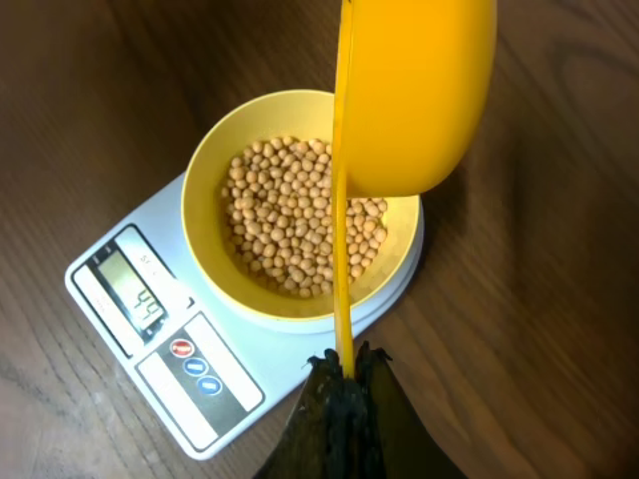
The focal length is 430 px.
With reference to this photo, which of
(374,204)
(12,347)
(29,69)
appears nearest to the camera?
(374,204)

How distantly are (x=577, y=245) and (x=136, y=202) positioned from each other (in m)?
0.309

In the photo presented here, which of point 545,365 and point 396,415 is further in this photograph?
point 545,365

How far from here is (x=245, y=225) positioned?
247mm

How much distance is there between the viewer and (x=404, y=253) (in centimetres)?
20.9

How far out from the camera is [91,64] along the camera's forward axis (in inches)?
12.78

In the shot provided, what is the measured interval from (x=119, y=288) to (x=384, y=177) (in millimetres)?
232

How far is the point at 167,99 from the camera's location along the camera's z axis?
1.045 feet

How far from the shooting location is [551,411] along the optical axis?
27.5 cm

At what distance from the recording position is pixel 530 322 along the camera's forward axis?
28.4 centimetres

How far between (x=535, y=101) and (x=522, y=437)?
23.4cm

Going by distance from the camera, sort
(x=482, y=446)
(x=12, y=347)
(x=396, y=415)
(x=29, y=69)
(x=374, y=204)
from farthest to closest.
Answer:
(x=29, y=69) > (x=12, y=347) > (x=482, y=446) > (x=374, y=204) > (x=396, y=415)

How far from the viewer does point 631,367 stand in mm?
278

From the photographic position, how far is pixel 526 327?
0.931 feet

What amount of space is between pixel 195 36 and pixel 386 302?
242 mm

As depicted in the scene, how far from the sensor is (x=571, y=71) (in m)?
0.313

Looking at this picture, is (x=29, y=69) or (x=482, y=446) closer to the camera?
(x=482, y=446)

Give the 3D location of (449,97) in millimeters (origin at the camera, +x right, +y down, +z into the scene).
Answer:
(28, -31, 92)

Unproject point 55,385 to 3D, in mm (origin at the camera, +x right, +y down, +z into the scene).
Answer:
(-173, 96, 289)

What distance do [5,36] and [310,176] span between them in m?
0.269

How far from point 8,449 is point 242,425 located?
15.6 cm

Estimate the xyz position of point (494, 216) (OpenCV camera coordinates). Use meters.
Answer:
(0.123, -0.016, 0.297)

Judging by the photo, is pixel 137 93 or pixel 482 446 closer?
pixel 482 446
